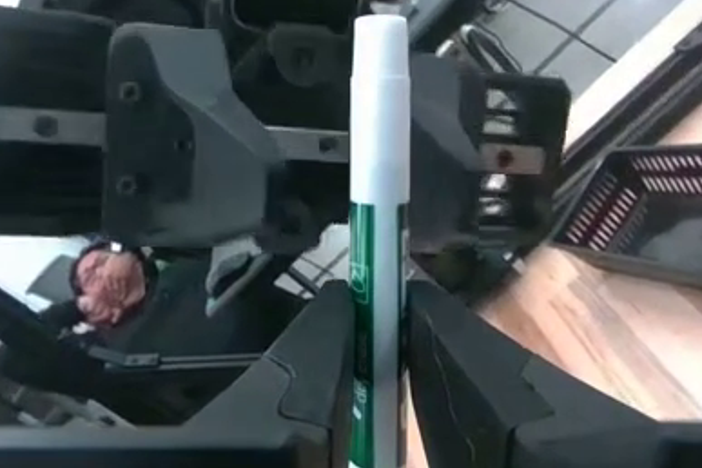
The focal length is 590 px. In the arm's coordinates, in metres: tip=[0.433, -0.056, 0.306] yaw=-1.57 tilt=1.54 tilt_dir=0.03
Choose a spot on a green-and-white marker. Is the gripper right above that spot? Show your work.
Green-and-white marker: pixel (376, 196)
Where the gripper would land: below the image
Error right in the image ≈ 0.014 m
Error up in the image ≈ -0.004 m
Image right, in the arm's axes = (cos(yaw), sin(yaw)) = (cos(-1.57), sin(-1.57)) = (0.001, -1.000)
Image up, in the arm's axes = (-sin(yaw), cos(yaw)) = (1.000, 0.001)
Move = error right × image right + error up × image up = 0.014 × (0.001, -1.000) + (-0.004) × (1.000, 0.001) = (-0.004, -0.014) m
Target = tip + move = (0.433, -0.056) + (-0.004, -0.014) = (0.429, -0.070) m
Length of the move = √((-0.004)² + (-0.014)²) = 0.015 m
Lined up (within 0.02 m)? 0.015 < 0.02, so yes
